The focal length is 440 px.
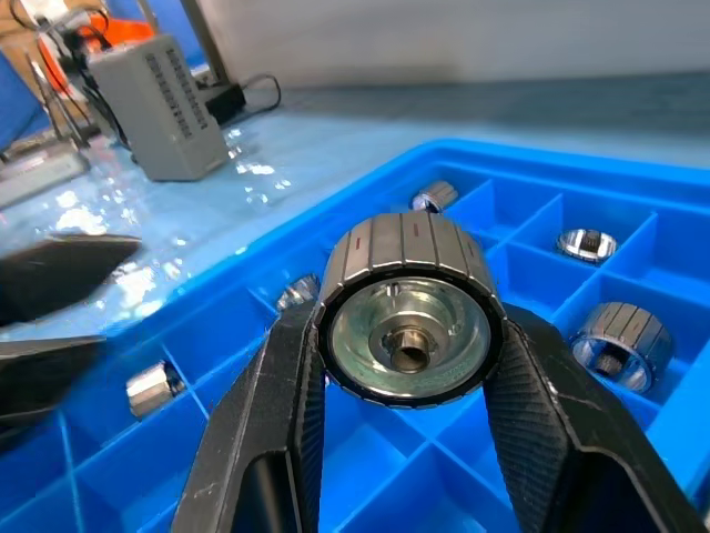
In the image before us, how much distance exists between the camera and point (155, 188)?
638 mm

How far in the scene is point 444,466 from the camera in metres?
0.148

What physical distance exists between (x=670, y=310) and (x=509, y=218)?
124 mm

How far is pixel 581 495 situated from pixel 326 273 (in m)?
0.055

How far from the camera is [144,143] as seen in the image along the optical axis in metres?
0.619

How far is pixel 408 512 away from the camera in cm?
14.8

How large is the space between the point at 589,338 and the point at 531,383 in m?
0.128

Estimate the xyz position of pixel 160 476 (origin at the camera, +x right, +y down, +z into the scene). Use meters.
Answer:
(-0.087, 0.095, 0.198)

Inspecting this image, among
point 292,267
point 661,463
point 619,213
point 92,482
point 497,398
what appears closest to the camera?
point 661,463

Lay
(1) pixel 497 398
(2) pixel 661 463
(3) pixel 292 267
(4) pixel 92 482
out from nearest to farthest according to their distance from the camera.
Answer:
1. (2) pixel 661 463
2. (1) pixel 497 398
3. (4) pixel 92 482
4. (3) pixel 292 267

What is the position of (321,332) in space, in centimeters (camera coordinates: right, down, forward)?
(-0.5, 1.2, 8.0)

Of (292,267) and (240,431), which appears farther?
(292,267)

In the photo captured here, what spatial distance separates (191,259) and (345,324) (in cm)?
36.0

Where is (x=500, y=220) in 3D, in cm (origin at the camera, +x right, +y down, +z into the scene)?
(10.1, -3.2, 29.5)

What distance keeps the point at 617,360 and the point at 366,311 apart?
144 millimetres

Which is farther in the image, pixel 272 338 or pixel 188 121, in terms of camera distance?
pixel 188 121

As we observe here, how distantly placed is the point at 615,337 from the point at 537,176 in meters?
0.130

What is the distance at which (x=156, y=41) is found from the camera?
54.0 cm

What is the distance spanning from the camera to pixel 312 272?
282 mm

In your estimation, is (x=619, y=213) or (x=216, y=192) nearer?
(x=619, y=213)

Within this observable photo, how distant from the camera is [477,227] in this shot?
0.955 ft

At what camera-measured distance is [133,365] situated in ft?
0.760

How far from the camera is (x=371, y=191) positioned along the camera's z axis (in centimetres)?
30.1
